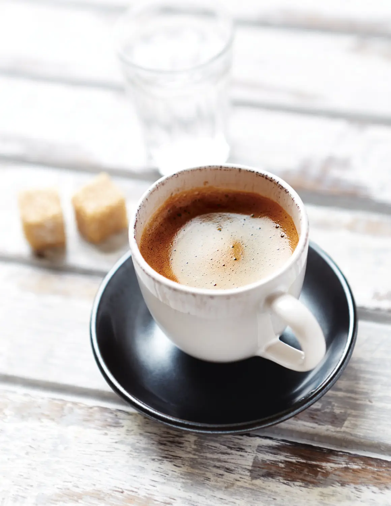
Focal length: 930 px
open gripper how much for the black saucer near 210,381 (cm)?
Roughly 11 centimetres.
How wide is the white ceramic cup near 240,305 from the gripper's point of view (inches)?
Just about 3 inches.
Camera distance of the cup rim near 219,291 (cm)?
Looks like 36 centimetres.
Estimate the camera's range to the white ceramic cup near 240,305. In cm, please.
36 centimetres from the camera.
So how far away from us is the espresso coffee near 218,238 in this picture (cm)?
41 centimetres.
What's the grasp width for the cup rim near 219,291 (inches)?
I'd say 3 inches.
